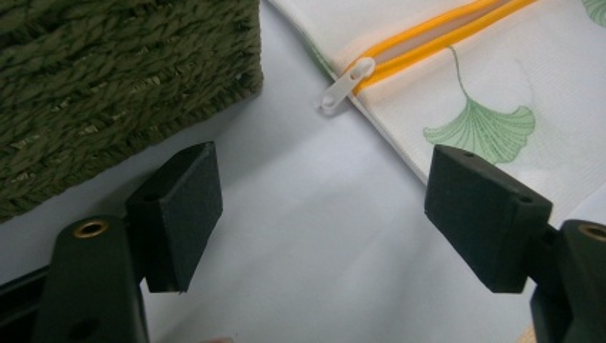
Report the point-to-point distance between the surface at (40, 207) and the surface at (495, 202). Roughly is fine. ~14 centimeters.
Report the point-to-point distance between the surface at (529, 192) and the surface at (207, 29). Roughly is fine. ~10 centimeters.
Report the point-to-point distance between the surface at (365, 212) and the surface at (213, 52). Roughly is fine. ~8 centimeters.
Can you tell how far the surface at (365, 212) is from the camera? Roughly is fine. ~12 centimeters.
